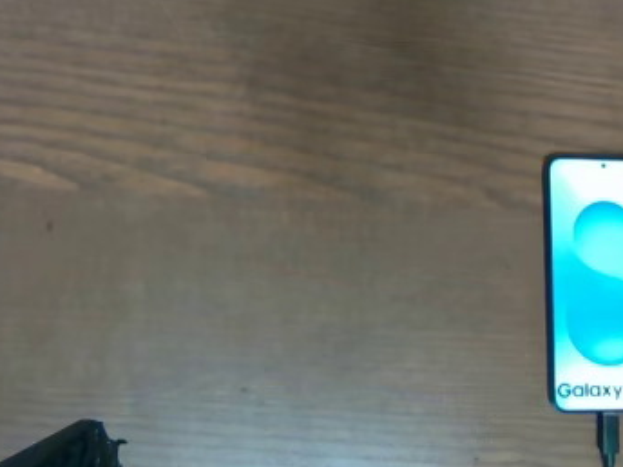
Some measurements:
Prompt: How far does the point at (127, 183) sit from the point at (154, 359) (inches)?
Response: 4.0 in.

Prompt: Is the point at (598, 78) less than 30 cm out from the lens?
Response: No.

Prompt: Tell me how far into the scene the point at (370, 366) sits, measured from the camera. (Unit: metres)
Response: 0.343 m.

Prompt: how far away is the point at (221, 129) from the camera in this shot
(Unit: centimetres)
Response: 36.0 cm.

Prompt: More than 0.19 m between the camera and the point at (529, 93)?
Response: Yes.

